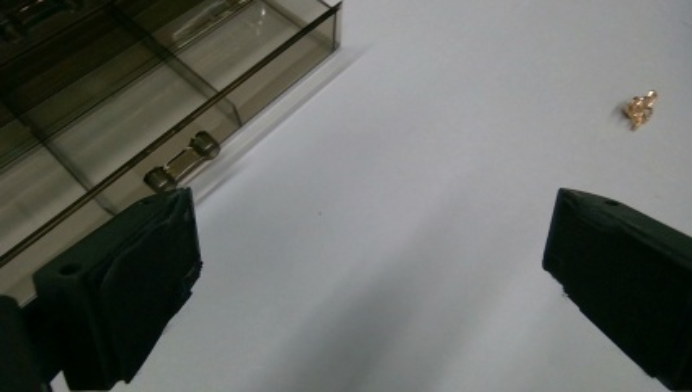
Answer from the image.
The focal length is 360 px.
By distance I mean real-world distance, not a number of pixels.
d(the spot at pixel column 116, row 97, the spot at pixel column 142, row 133): 3.0 cm
deeper of the spot at pixel column 292, row 123 and the spot at pixel column 635, row 268: the spot at pixel column 292, row 123
more remote of the spot at pixel column 217, row 54 and the spot at pixel column 41, row 198: the spot at pixel column 217, row 54
depth to the spot at pixel column 142, row 133: 18.4 cm
the spot at pixel column 116, row 97 depth from viewpoint: 19.3 cm
